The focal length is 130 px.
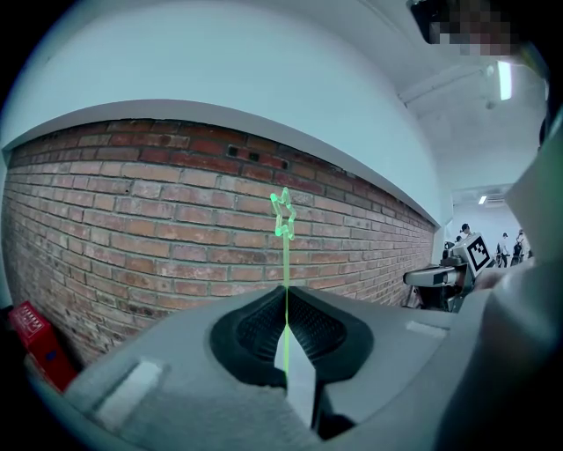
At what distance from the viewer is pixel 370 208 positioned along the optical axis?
702 millimetres

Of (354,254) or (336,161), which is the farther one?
(354,254)

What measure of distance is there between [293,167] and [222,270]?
0.459 metres

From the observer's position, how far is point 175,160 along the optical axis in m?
0.341

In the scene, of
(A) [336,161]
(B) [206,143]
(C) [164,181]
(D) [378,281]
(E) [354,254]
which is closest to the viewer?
(C) [164,181]

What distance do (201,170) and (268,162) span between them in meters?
0.234

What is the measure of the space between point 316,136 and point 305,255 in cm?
43.4

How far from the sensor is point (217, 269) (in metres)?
0.397

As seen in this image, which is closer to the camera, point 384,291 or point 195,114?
point 195,114

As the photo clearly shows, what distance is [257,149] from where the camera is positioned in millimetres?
444

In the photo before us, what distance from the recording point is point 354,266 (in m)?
0.650

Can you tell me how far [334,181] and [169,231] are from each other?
0.685 metres

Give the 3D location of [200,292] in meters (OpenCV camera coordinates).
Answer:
(-0.274, 0.225, 0.372)

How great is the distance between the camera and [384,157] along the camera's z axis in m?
0.544

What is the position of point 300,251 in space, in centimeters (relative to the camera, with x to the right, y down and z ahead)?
(7.0, 10.8, 51.4)

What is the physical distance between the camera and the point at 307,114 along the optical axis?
361mm

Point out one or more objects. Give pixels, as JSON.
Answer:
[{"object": "star stick", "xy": [282, 217]}]

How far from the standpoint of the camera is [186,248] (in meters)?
0.361
